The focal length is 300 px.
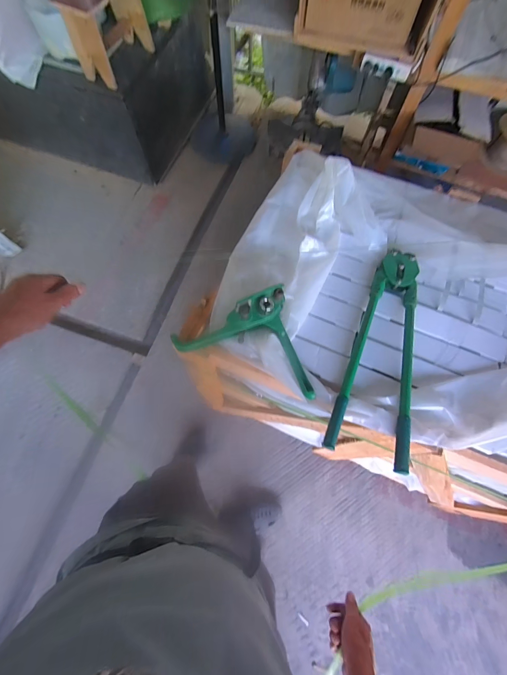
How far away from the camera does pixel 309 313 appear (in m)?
0.691

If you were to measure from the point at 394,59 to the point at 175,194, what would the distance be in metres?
1.248

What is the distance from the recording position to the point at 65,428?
146.5 cm

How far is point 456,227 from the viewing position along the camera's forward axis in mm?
802

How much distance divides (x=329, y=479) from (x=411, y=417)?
0.863 metres

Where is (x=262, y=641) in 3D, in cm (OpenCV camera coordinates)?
(0.8, 28.1, 27.5)

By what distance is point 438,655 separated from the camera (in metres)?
1.150

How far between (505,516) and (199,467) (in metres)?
1.066

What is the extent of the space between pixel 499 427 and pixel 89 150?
224.9cm

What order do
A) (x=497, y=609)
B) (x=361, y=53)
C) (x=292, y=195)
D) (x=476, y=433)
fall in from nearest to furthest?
(x=476, y=433), (x=292, y=195), (x=497, y=609), (x=361, y=53)

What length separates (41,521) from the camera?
1.340 metres

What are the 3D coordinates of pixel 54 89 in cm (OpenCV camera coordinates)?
(-93.8, -117.2, 140.6)

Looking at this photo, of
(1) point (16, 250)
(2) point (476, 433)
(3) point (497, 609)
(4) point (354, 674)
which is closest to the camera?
(4) point (354, 674)

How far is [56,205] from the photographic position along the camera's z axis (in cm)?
179.6

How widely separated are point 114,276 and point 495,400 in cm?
162.8

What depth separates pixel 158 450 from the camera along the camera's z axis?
1.584 metres

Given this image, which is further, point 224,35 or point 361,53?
point 224,35

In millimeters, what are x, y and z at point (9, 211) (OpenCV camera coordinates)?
(-1441, -748, 1760)

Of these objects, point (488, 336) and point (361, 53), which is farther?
point (361, 53)

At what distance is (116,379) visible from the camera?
152.6 cm

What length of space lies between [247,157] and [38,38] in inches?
43.30

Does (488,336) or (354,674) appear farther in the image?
(488,336)

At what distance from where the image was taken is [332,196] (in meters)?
0.785
